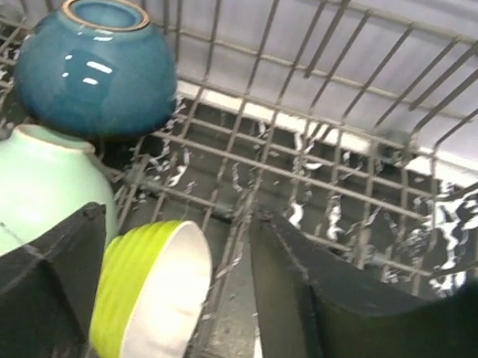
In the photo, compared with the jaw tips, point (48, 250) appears lower.
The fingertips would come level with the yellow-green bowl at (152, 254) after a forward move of 0.055 meters.
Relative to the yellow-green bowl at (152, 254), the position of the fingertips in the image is higher.
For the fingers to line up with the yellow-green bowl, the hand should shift 0.020 meters left.
